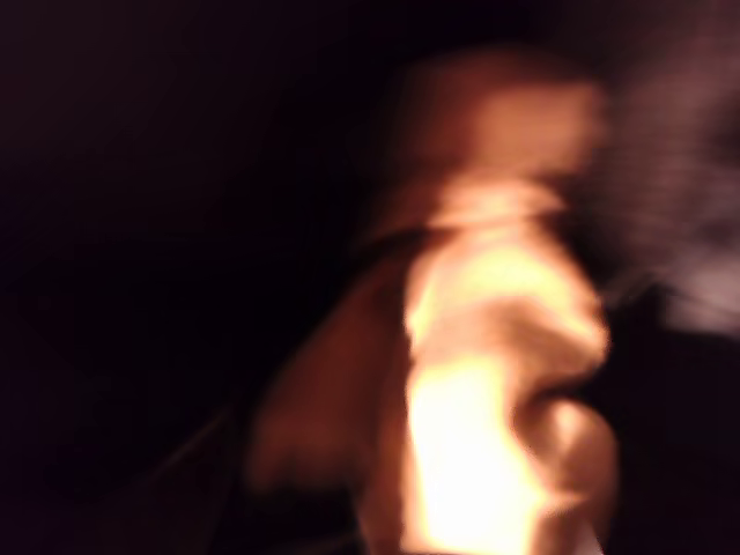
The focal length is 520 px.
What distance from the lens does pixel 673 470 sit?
86 mm

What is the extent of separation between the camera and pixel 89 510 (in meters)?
0.080

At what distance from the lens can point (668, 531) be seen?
0.286ft
